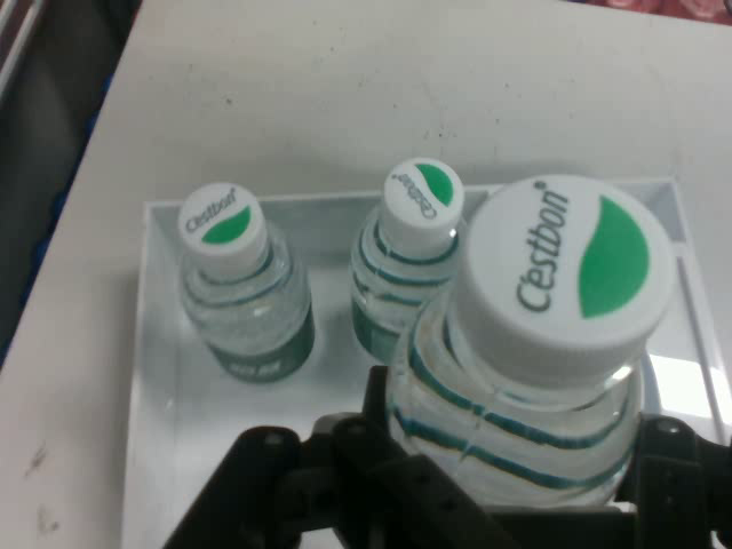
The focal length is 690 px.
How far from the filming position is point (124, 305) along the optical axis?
1.496 feet

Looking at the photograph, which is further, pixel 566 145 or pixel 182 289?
pixel 566 145

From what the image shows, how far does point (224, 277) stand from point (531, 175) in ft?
0.93

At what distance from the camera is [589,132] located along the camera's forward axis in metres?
0.50

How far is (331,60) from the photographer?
52.9 centimetres

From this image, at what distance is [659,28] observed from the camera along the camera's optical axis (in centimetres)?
54.1

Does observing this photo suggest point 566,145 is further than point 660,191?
Yes

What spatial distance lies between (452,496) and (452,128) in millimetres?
430

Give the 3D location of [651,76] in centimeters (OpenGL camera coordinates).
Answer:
(21.3, 14.9, -52.4)

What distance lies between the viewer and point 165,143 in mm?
501

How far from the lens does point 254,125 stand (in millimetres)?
506

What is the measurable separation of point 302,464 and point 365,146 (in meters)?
0.39

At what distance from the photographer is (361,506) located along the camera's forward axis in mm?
118

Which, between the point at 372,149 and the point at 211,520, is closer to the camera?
the point at 211,520

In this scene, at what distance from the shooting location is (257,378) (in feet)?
1.28

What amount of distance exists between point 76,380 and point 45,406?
23 mm

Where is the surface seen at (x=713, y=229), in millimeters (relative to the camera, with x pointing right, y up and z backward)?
(236, 30, -477)

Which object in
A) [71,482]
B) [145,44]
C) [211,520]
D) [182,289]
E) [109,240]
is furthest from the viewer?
[145,44]

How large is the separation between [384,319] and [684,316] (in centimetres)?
16.6

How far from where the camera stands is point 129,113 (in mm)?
510

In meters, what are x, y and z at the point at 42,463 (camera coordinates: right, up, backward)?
(-0.194, -0.114, -0.419)

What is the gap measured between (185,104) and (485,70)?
0.739 feet

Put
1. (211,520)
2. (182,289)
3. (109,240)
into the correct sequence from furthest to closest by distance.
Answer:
(109,240)
(182,289)
(211,520)
